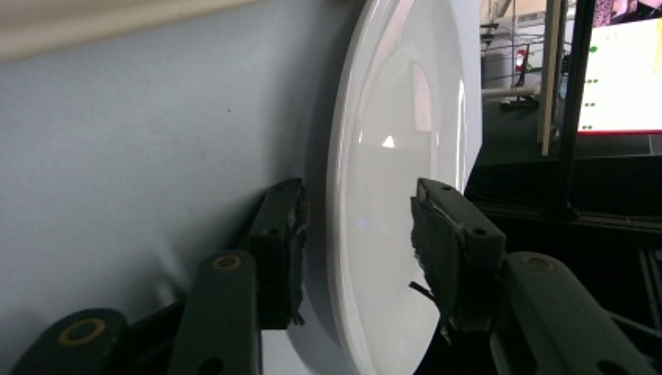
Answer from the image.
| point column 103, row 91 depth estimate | 60mm |
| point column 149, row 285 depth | 71mm |
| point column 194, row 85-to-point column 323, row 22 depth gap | 40mm |
